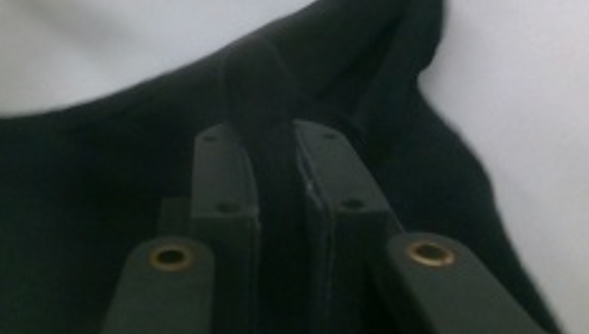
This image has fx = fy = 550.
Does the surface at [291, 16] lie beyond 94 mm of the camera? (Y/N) Y
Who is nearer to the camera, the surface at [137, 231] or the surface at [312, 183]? the surface at [312, 183]
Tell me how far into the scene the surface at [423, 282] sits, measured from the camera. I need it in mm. roughly 68 mm
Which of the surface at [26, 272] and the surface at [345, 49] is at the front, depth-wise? the surface at [26, 272]
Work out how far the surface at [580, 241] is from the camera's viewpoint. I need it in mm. roughly 176 mm
